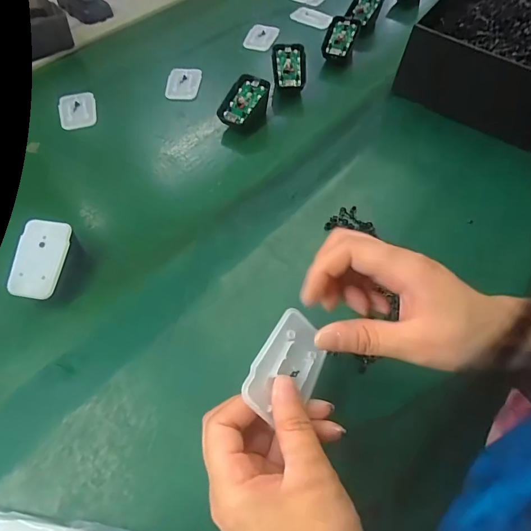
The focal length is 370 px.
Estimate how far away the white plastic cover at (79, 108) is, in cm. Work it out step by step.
Edge pixels: (58, 111), (96, 111)
Physical size: about 5.0 cm
Size in the image = 96 - 58 = 38 px
Distance = focal length * physical size / size in the image = 370 * 5.0 / 38 = 48.7 cm
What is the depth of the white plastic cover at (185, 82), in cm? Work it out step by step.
Edge pixels: (166, 84), (200, 84)
Physical size: about 4.7 cm
Size in the image = 200 - 166 = 34 px
Distance = focal length * physical size / size in the image = 370 * 4.7 / 34 = 51.1 cm
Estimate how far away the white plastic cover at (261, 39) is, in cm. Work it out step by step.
Edge pixels: (245, 37), (277, 37)
Physical size: about 5.0 cm
Size in the image = 277 - 245 = 32 px
Distance = focal length * physical size / size in the image = 370 * 5.0 / 32 = 57.8 cm
